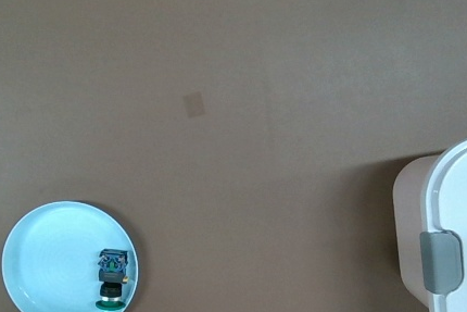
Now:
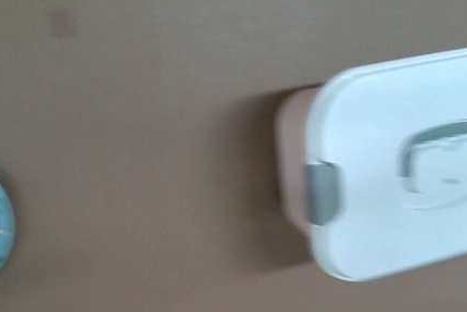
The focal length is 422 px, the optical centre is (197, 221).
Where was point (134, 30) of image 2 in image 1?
[255, 108]
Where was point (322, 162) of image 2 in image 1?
[440, 230]
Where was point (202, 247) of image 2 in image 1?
[313, 309]
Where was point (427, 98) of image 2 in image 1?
out of view
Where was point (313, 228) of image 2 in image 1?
[432, 298]
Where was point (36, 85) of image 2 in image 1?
[169, 156]
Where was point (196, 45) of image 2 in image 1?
[311, 118]
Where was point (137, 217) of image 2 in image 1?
[250, 276]
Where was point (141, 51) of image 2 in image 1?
[261, 126]
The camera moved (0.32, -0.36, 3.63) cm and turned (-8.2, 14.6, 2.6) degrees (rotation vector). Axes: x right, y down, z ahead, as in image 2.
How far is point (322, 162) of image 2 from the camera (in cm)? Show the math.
In image 1: (440, 230)
Lens distortion: small
Corrected for the turn = (440, 230) rotated by (8.2, -14.6, -2.6) degrees = (313, 163)
Disparity in x = 313 - 322 = -9 px, too small to triangulate
Depth by eye ≈ 43.1 cm
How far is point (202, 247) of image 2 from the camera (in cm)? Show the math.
In image 1: (313, 309)
Lens distortion: small
Corrected for the turn = (313, 309) rotated by (8.2, -14.6, -2.6) degrees = (204, 242)
Disparity in y = 242 - 247 = -5 px, too small to triangulate
Depth by eye ≈ 59.0 cm
